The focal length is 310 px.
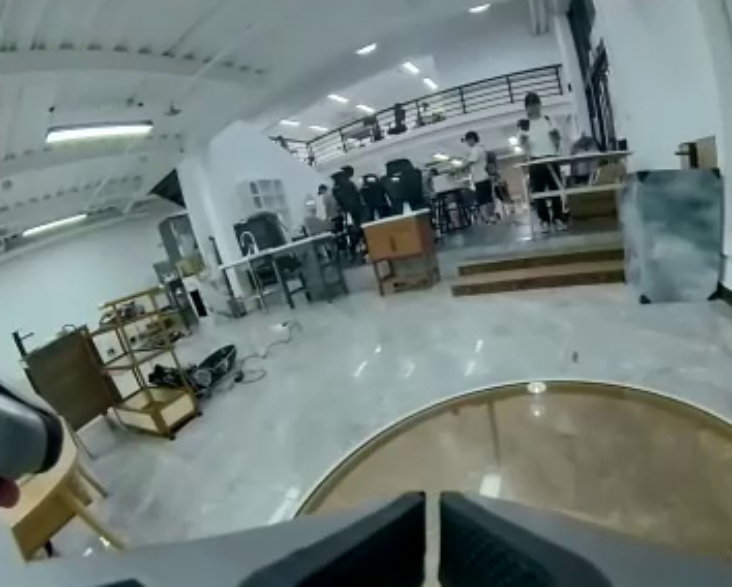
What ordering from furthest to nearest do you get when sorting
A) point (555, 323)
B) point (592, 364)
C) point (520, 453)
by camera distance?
point (555, 323) → point (592, 364) → point (520, 453)

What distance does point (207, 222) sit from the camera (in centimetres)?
477.2

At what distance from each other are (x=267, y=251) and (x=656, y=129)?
13.769ft

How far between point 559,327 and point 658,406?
134.2cm

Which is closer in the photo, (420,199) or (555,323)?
(555,323)

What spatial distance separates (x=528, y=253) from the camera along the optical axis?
2516mm

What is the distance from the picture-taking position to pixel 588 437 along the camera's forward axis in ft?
1.206

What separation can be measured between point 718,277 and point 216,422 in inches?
118.87

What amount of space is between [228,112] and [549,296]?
429.5 centimetres

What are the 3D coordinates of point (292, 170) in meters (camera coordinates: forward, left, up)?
(5.461, 1.309, 2.140)

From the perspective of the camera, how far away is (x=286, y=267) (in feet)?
14.080

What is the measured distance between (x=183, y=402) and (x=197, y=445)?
37.4 centimetres

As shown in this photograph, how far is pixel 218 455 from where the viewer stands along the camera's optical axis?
1.289 metres

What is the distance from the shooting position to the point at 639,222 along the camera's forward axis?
1.358 metres

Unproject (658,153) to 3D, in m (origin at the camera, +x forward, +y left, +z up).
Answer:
(1.800, -2.282, 1.255)

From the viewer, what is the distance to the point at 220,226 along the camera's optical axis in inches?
180.31

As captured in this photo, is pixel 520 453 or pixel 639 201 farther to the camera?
pixel 639 201

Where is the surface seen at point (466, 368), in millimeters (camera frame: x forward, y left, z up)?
(1377, -463, -351)

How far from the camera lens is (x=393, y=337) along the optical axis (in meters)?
2.035

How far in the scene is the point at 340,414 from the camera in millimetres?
1337

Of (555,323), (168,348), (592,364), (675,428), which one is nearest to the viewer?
(675,428)

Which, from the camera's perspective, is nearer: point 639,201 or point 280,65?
point 639,201

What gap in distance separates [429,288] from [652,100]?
8.649ft
